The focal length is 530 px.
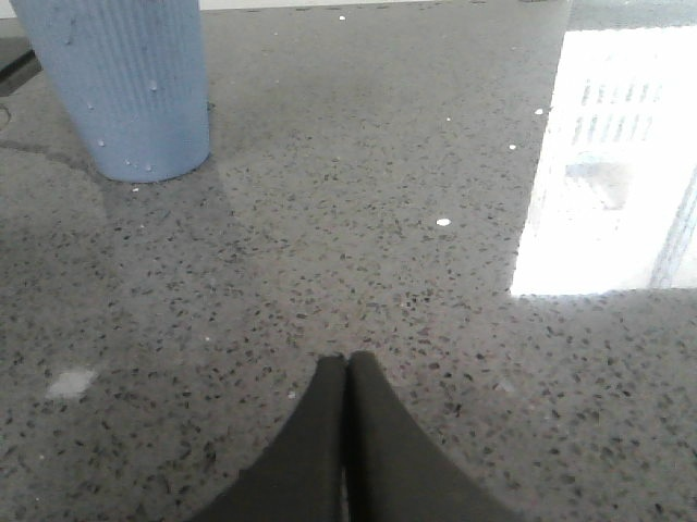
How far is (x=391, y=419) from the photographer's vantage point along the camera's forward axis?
8.1 cm

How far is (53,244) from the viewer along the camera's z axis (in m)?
0.217

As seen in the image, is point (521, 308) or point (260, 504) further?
point (521, 308)

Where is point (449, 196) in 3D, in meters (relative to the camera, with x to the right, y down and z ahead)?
(0.043, -0.024, 0.240)

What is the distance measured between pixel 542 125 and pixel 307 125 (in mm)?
131

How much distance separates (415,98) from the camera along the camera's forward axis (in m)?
0.332

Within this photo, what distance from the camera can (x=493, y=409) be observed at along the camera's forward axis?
151 millimetres

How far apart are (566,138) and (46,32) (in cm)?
24.5

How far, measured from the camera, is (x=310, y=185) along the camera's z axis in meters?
0.250

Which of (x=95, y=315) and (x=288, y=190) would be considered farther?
(x=288, y=190)

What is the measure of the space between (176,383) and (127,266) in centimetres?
6.5

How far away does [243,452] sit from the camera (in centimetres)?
14.2

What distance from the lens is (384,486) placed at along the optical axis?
0.212 ft

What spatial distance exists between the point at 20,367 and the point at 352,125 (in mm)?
201

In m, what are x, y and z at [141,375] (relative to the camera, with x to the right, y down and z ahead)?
(-0.064, 0.038, 0.163)

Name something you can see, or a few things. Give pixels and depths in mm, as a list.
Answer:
- cup [114,82]: 221 mm

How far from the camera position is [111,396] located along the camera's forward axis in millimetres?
157
